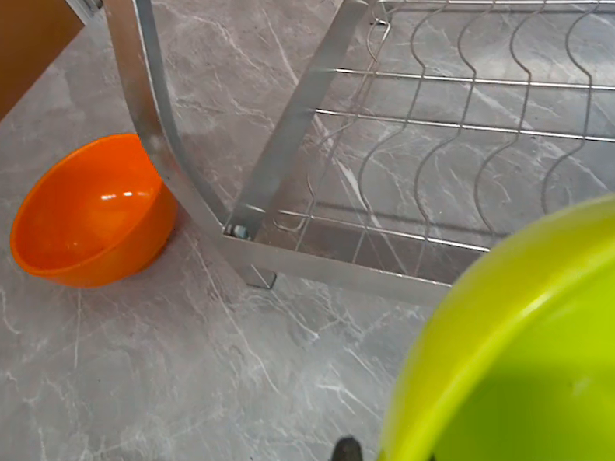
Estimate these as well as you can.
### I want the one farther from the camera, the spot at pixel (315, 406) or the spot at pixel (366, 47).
The spot at pixel (366, 47).

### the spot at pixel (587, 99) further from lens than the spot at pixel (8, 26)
No.

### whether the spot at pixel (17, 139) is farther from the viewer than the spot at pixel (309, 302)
Yes.

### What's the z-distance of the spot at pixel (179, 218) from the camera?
43.6 centimeters.

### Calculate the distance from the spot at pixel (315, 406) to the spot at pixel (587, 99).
27.3 centimeters.

